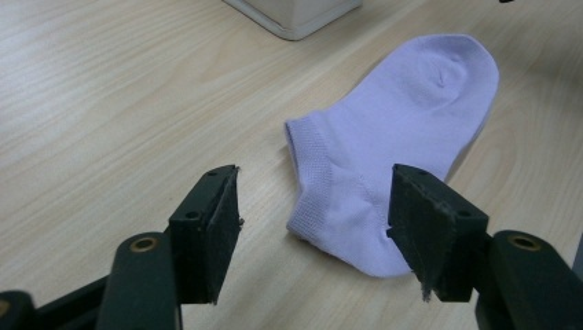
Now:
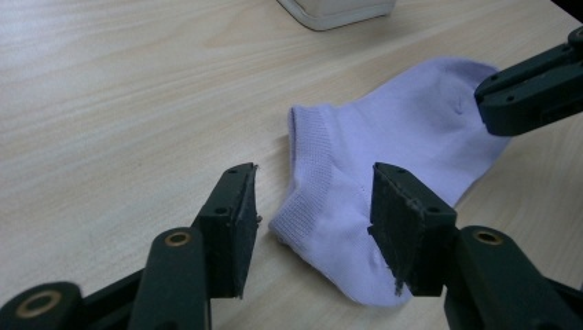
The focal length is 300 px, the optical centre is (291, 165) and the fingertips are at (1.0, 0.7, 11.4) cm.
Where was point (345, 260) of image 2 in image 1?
[357, 243]
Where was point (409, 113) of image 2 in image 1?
[393, 98]
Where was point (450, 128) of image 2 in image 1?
[435, 103]
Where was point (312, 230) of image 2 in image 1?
[323, 223]
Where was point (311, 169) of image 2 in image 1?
[313, 172]
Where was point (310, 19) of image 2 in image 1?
[287, 32]
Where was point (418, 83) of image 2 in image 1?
[398, 67]
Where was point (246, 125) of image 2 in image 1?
[251, 144]
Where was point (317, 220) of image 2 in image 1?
[326, 214]
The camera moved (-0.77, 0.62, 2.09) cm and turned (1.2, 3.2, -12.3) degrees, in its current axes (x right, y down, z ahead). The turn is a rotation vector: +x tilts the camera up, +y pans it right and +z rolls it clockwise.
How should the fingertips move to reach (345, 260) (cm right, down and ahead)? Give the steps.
In image 1: (357, 243)
Lens distortion: small
With the camera's turn undone = (357, 243) rotated by (-1.2, -3.2, 12.3) degrees = (321, 259)
Parallax in x = 321 − 345 = -24 px
Pixels from centre = 321 − 291 = 30 px
Depth = (focal length × move right − pixels from centre × move ahead) ÷ parallax = (300 × (-0.77) − 30 × 2.09) ÷ (-24) = (-231 − 62.7) ÷ (-24) = -293.7 ÷ (-24) = 12.2 cm
Right of the camera = (x − centre x) × depth ÷ focal length = (345 − 291) × 12.2 ÷ 300 = 2.2 cm
Down from the camera = (y − centre y) × depth ÷ focal length = (260 − 165) × 12.2 ÷ 300 = 3.9 cm
From the fingertips = (right, down, depth) − fingertips = (2.2, 3.9, 12.2) − (1.0, 0.7, 11.4) = (1.2, 3.2, 0.8) cm
Would the fingertips close on that exact spot? no
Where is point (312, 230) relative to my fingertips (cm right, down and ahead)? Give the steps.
In image 1: (323, 223)
Lens distortion: small
With the camera's turn undone = (323, 223) rotated by (-1.2, -3.2, 12.3) degrees = (293, 233)
Parallax in x = 293 − 312 = -19 px
Pixels from centre = 293 − 291 = 2 px
Depth = (focal length × move right − pixels from centre × move ahead) ÷ parallax = (300 × (-0.77) − 2 × 2.09) ÷ (-19) = (-231 − 4.18) ÷ (-19) = -235.18 ÷ (-19) = 12.4 cm
Right of the camera = (x − centre x) × depth ÷ focal length = (312 − 291) × 12.4 ÷ 300 = 0.9 cm
Down from the camera = (y − centre y) × depth ÷ focal length = (230 − 165) × 12.4 ÷ 300 = 2.7 cm
From the fingertips = (right, down, depth) − fingertips = (0.9, 2.7, 12.4) − (1.0, 0.7, 11.4) = (-0.1, 2.0, 1.0) cm
Would the fingertips close on that exact spot? no
